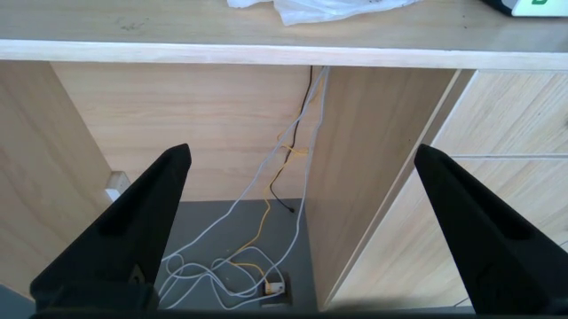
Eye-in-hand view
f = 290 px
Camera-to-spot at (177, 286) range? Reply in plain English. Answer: It's about 1029 mm away.
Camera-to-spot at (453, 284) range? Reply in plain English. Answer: It's about 743 mm away.
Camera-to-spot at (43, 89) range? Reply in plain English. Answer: It's about 738 mm away.
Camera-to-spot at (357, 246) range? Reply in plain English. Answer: It's about 616 mm away.
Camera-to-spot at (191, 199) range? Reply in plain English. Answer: It's about 1225 mm away.
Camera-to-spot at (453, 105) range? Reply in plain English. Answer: It's about 332 mm away.
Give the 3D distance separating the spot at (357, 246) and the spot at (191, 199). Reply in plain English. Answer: It comes to 811 mm.
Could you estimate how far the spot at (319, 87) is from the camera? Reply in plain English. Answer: Roughly 818 mm from the viewpoint.
